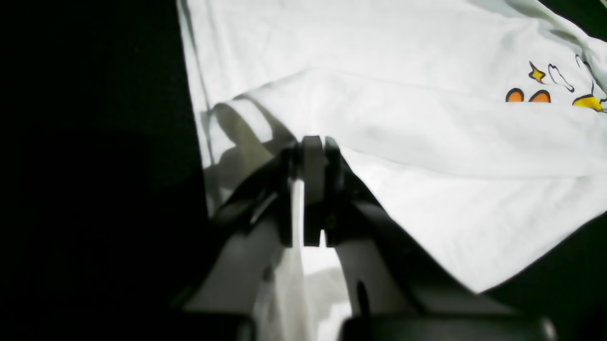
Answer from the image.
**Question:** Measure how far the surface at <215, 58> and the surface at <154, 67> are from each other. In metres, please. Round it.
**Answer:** 0.03 metres

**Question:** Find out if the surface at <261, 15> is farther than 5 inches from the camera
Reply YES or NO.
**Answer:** YES

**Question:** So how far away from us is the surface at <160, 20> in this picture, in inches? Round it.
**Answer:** 5 inches

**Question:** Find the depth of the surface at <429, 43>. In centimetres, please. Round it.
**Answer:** 22 centimetres

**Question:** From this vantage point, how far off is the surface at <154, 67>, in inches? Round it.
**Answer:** 5 inches

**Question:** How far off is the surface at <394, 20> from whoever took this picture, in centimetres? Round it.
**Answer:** 21 centimetres

